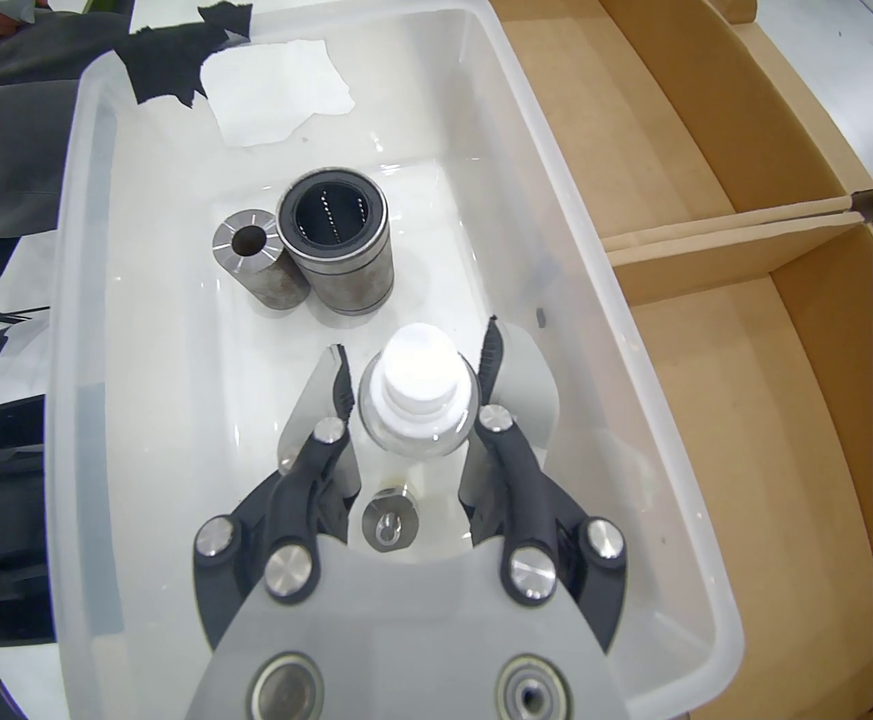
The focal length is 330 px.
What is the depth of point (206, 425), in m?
0.19
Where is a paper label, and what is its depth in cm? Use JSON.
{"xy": [273, 89], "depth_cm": 17.1}
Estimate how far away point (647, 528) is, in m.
0.11
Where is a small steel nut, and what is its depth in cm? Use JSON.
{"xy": [388, 523], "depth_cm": 13.8}
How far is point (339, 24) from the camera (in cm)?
15.0
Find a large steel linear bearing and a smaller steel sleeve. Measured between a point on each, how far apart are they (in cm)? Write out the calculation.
Large steel linear bearing: pixel (337, 248), depth ≈ 14.5 cm
Smaller steel sleeve: pixel (256, 262), depth ≈ 16.3 cm
Gap in the image plane ≈ 4.6 cm
Depth gap = 16.3 - 14.5 = 1.8 cm
Distance = sqrt(gap in the image plane^2 + depth gap^2) = sqrt(4.6^2 + 1.8^2) = 4.9 cm
